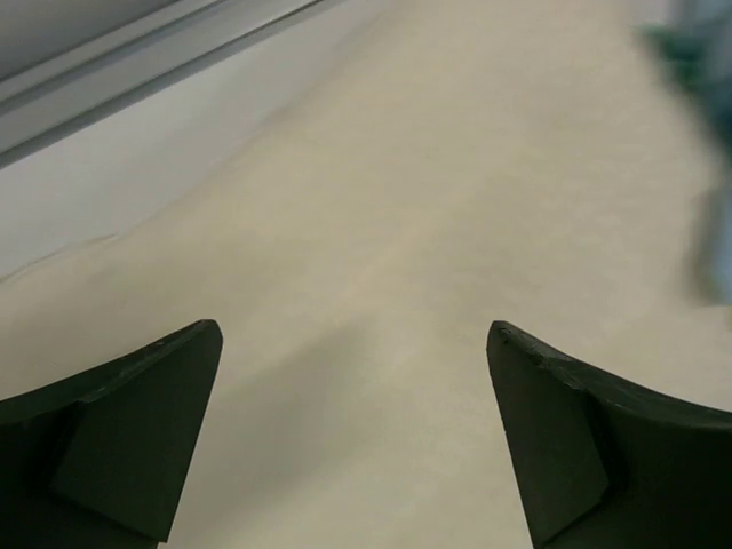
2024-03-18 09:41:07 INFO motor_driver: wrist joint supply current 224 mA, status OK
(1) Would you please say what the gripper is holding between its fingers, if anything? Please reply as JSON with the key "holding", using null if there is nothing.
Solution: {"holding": null}
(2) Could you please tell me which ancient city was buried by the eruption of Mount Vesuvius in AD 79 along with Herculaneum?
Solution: Pompeii was buried along with Herculaneum by the eruption of Mount Vesuvius in AD 79.
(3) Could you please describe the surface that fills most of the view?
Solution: A plain, cream-coloured surface
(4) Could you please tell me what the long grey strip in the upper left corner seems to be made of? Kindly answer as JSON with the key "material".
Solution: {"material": "metal"}
(5) Nearer to camera: the surface at 118,360, or the surface at 644,299?
Solution: surface at 118,360
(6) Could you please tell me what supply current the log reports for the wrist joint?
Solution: 224 mA
